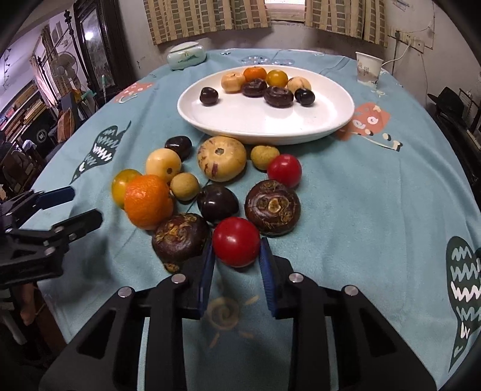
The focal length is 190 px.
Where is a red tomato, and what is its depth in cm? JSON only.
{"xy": [236, 239], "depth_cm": 10.6}
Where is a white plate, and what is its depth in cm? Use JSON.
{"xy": [248, 120], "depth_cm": 22.9}
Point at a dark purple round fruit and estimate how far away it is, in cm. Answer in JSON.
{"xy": [179, 239], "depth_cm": 12.0}
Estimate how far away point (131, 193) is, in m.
0.13
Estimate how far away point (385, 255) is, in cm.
10.9
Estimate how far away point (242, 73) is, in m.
0.30
